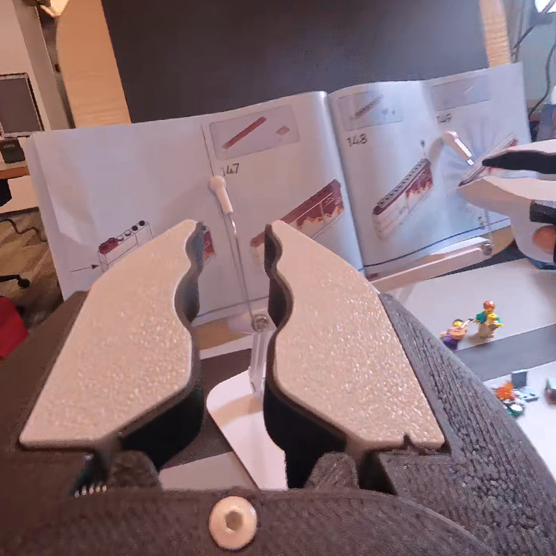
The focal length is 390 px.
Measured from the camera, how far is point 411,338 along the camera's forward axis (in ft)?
0.286

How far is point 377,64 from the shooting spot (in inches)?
11.00

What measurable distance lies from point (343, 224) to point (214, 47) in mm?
139

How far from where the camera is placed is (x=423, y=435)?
0.227 feet

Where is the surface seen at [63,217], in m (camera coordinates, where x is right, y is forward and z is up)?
(-0.115, 0.197, 0.033)

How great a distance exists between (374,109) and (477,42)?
0.124 metres

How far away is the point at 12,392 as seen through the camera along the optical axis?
6.7cm

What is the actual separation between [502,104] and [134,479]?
38.0 centimetres

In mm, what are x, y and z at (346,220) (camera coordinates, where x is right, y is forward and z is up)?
(44, 268, 39)

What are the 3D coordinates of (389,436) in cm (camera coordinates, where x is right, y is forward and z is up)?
(1.8, 6.8, -2.5)

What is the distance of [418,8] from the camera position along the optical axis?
28.9 cm

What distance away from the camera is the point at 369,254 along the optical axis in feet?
0.926

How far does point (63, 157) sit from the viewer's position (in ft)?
0.640

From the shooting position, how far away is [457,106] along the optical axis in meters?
0.312

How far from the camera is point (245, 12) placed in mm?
240
